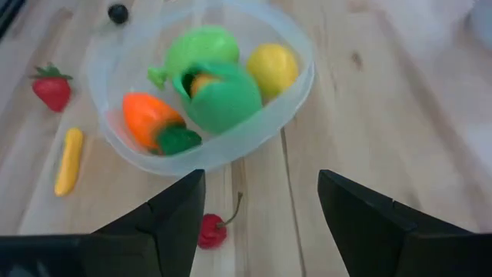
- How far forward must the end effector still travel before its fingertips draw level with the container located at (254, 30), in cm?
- I'd say 17.2 centimetres.
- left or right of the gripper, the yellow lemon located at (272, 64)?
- I'm going with right.
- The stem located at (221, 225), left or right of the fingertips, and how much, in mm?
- That's 27 millimetres left.
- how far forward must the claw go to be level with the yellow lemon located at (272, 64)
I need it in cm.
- Roughly 10.9 centimetres.
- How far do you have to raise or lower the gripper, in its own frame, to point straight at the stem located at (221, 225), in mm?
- Go 64 millimetres down.
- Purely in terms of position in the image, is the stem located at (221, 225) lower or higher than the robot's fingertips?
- In the image, the stem located at (221, 225) appears lower than the robot's fingertips.
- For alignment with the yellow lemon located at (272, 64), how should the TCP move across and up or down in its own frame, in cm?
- Go 1.1 centimetres right and 4.0 centimetres up.
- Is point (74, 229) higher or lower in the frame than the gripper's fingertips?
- Point (74, 229) is lower in the frame.
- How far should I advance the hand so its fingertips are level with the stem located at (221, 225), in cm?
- Approx. 4.6 centimetres.
